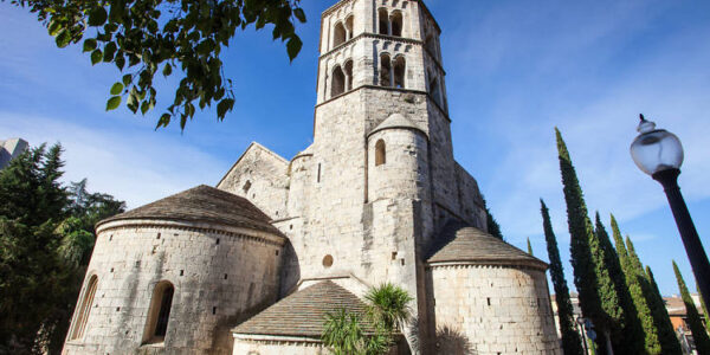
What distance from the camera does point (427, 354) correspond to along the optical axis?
11773mm

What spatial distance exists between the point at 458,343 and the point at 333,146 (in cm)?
975

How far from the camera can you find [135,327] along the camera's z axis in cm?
1192

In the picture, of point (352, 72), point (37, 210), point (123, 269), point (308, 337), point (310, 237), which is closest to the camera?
point (308, 337)

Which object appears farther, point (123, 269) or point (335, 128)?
point (335, 128)

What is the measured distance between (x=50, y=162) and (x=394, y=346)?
2817 centimetres

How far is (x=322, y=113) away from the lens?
695 inches

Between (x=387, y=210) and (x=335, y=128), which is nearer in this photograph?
(x=387, y=210)

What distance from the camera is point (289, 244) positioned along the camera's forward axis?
16094 millimetres

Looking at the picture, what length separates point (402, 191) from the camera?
13945 millimetres

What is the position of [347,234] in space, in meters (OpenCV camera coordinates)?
(-0.32, 2.39, 14.31)

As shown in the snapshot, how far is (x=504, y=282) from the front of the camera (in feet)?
38.4

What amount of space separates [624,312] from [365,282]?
16.0 meters

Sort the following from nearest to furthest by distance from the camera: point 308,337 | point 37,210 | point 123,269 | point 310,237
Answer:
point 308,337
point 123,269
point 310,237
point 37,210

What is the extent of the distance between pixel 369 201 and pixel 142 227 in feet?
29.6

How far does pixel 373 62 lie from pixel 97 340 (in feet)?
52.3

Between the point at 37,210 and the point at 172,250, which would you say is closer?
the point at 172,250

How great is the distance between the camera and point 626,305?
1933 cm

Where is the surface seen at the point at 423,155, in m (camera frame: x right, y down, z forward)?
(2.96, -0.95, 14.95)

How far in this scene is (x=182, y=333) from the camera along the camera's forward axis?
480 inches

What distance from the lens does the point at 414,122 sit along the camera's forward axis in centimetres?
1620

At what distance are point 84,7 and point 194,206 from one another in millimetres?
11475

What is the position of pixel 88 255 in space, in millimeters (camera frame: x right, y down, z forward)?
(-17154, 4983, 22062)
